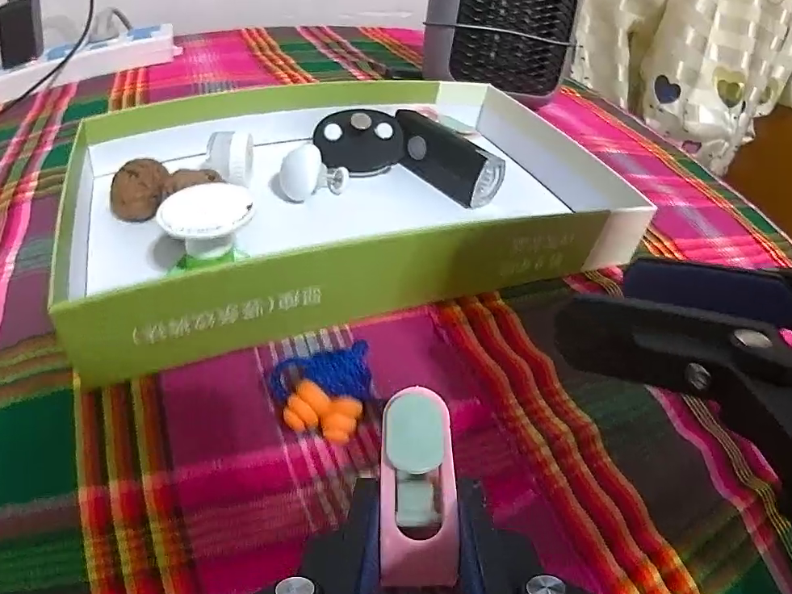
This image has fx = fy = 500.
Query: If I put my fingers on the right side of the pink clip, from the camera's view, are they between the pink clip and the white round lid?
Result: no
Query: If y coordinates were measured upward from the bottom edge of the photo, which of the white round lid or the grey heater would have the smaller y?
Result: the white round lid
Query: With the camera looking straight north, which compass direction, east or west, leads from the white round lid toward the pink clip?
Result: east
